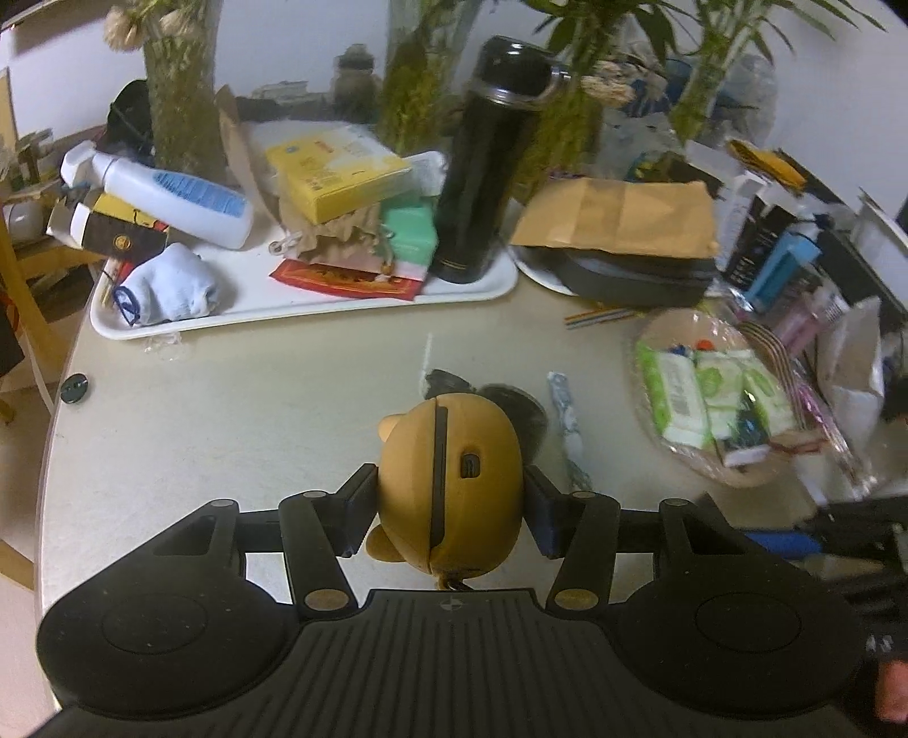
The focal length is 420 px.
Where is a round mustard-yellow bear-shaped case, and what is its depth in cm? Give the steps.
Location: (454, 483)
Edge pixels: (378, 481), (522, 497)
Size in the image = √((522 − 378)² + (497 − 481)²) = 145 px
Real size ≈ 4.7 cm
Distance from the camera = focal length × real size ÷ size in the image = 420 × 4.7 ÷ 145 = 13.6 cm
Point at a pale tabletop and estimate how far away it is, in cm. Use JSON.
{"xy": [227, 420], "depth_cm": 27.7}
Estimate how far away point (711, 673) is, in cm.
3.9
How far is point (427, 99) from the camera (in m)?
0.37
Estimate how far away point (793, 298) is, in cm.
45.2
